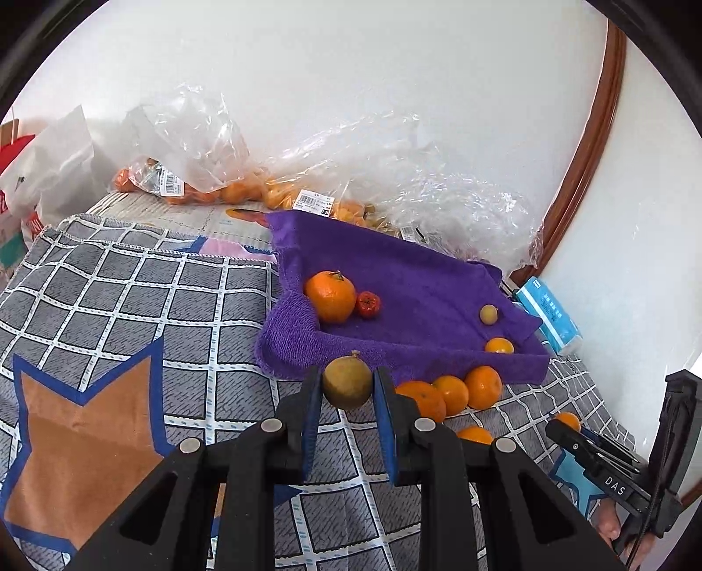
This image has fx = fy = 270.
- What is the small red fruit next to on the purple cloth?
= The small red fruit is next to an orange fruit with a stem on top.
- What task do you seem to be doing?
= I seem to be picking up and moving pieces of fruit around a purple towel.
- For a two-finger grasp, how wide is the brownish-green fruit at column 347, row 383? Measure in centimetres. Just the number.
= 2.2
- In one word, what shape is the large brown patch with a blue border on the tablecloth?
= Star
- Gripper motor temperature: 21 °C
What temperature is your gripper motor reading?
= My gripper motor temperature reads 21 °C.
